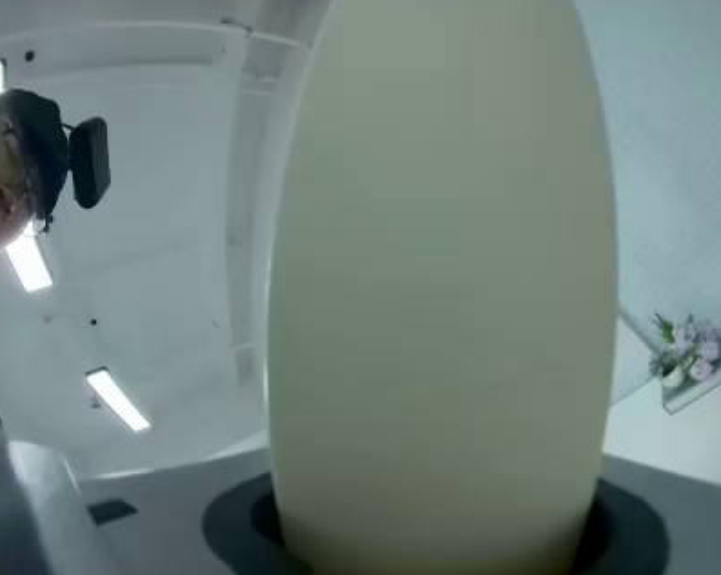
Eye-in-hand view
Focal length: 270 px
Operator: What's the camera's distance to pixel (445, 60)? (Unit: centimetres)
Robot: 6
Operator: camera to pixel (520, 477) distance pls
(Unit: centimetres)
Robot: 5
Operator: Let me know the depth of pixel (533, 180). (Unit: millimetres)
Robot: 53
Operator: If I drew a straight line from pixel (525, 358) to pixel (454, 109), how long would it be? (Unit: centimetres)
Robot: 6
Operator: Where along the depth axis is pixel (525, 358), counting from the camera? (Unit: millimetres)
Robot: 51
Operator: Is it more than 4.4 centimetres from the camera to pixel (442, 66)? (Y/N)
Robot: Y
